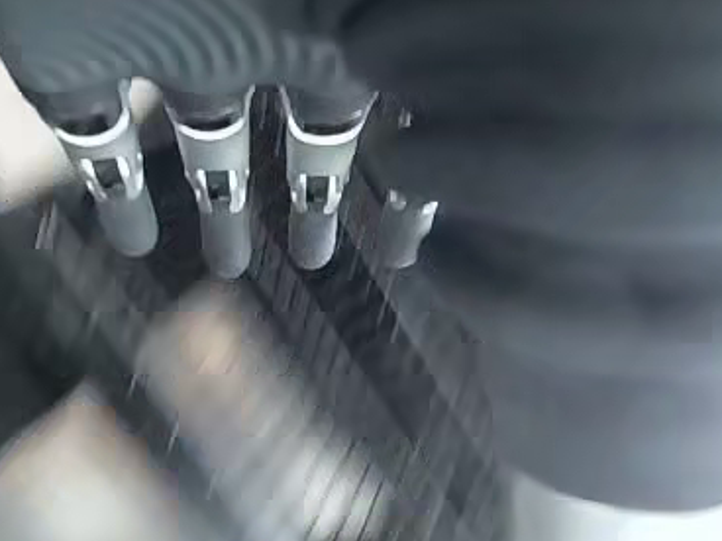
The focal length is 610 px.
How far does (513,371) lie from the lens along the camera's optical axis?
3.53 inches

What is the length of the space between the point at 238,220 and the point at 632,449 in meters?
0.10

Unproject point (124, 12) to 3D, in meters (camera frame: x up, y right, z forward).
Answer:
(0.028, -0.027, 0.073)

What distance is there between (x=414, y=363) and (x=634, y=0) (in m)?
0.43

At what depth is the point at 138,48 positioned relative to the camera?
7.6 centimetres

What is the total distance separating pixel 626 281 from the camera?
0.08 m

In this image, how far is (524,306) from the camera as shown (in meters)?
0.09

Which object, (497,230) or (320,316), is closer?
(497,230)

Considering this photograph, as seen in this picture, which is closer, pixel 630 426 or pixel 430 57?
pixel 430 57

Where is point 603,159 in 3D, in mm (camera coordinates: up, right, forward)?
(10, 23, 64)

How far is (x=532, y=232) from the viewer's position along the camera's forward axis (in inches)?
3.09

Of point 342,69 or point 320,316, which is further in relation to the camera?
point 320,316

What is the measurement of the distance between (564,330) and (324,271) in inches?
15.46

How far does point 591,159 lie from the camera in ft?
0.21

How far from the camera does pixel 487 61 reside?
2.45 inches

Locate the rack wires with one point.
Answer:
(344,522)

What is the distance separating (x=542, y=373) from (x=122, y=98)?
0.255 ft

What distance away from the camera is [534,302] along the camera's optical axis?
8.5 cm
